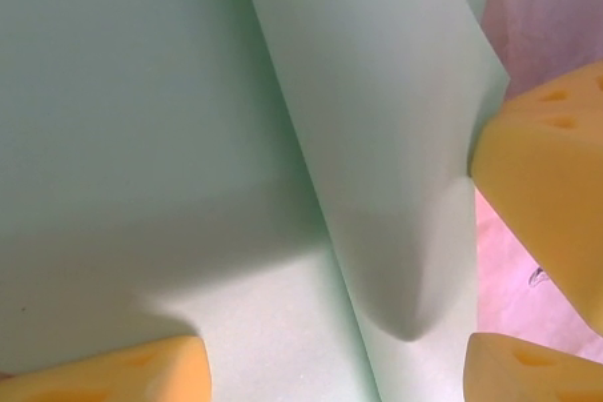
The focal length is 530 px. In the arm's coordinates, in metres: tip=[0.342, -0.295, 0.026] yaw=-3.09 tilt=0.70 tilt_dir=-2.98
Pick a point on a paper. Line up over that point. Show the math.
Paper: at (117, 193)
Where the gripper would land: (288, 319)
Gap right in the image ≈ -0.027 m
Gap up in the image ≈ 0.035 m
Image right, in the arm's axes = (cos(yaw), sin(yaw)) = (cos(-3.09), sin(-3.09)) = (-0.999, -0.052)
Image up, in the arm's axes = (-sin(yaw), cos(yaw)) = (0.052, -0.999)
Move = gap right · image right + gap up · image up = -0.027 · (-0.999, -0.052) + 0.035 · (0.052, -0.999) = (0.029, -0.034) m
Goal = tip + move = (0.342, -0.295) + (0.029, -0.034) = (0.371, -0.329) m
Distance to move = √(0.029² + (-0.034)²) = 0.045 m
Lined up to begin with (within 0.02 m)? 0.045 ≥ 0.02, so no
